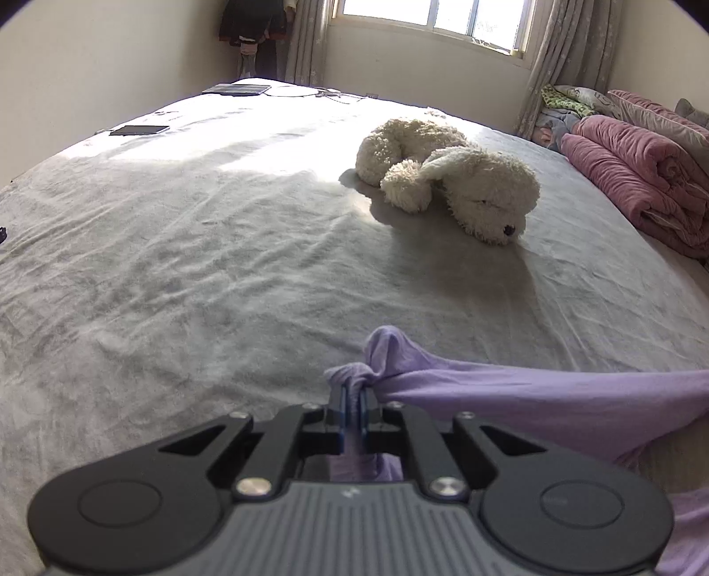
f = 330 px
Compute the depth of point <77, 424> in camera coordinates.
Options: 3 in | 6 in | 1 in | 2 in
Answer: 6 in
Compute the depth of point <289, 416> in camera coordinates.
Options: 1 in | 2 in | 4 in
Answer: 4 in
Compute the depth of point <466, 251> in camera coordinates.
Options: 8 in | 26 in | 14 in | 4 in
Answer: 14 in
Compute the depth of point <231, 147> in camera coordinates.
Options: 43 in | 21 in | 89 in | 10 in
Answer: 21 in
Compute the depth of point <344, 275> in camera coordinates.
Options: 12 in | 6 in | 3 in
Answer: 12 in
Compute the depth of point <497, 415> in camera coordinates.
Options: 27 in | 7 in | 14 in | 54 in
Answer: 7 in
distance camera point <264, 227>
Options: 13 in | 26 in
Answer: 13 in
